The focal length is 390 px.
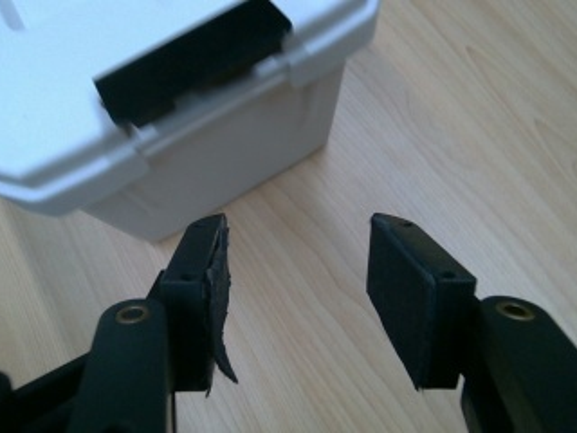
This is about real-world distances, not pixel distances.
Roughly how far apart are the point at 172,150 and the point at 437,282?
135 millimetres

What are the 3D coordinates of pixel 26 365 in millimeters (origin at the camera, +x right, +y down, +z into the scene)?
(-177, 100, 252)

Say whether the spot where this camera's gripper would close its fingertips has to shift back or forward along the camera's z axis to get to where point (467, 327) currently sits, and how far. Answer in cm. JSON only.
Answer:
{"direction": "back", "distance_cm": 3.8}

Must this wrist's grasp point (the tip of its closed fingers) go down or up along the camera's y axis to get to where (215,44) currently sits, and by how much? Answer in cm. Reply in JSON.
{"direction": "up", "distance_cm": 6.6}

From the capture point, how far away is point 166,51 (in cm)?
13.4

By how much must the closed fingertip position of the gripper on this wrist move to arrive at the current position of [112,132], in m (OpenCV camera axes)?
(-0.067, -0.037, 0.027)

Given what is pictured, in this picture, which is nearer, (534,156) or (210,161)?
(210,161)

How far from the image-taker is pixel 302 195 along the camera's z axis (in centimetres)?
28.1

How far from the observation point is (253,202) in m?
0.280

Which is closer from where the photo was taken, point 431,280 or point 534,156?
point 431,280

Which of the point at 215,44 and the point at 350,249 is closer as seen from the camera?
the point at 215,44

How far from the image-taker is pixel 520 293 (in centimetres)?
26.0

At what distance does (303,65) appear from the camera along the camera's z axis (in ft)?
0.524

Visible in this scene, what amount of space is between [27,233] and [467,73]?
35.2 centimetres

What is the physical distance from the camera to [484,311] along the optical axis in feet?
0.229

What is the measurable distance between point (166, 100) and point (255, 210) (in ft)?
0.498

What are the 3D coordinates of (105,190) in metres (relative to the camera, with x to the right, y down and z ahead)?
(-0.075, -0.011, 0.156)

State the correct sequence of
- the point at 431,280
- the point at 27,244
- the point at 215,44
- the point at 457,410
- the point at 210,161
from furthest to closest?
the point at 27,244 > the point at 457,410 > the point at 210,161 > the point at 215,44 > the point at 431,280

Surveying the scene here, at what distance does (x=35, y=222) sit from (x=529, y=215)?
0.352 m

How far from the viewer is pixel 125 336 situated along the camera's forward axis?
0.201 ft

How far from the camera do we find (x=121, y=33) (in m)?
0.148

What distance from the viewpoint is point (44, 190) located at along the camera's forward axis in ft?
0.472

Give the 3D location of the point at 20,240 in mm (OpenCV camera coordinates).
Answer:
(-198, 18, 277)

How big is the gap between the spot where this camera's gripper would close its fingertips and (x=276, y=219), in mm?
164

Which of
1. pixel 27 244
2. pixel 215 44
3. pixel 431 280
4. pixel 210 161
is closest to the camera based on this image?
pixel 431 280

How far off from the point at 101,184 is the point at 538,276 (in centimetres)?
26.5

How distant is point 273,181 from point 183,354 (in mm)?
217
